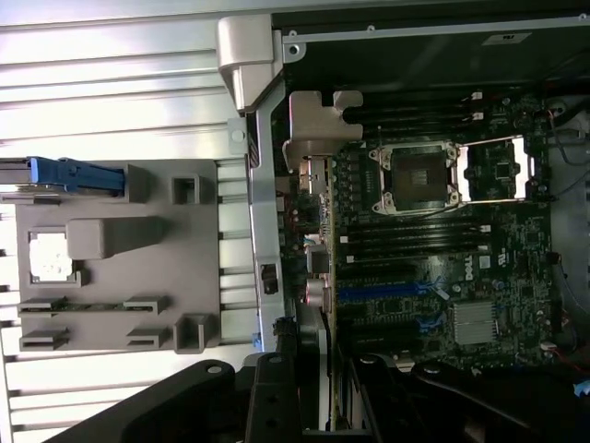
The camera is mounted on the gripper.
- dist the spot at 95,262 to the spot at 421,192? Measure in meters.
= 0.360
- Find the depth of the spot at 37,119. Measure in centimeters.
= 39.4
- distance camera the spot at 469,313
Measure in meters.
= 0.385
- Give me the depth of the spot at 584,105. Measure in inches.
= 15.7
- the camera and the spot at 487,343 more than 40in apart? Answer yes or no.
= no
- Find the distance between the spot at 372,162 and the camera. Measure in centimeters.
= 37.9
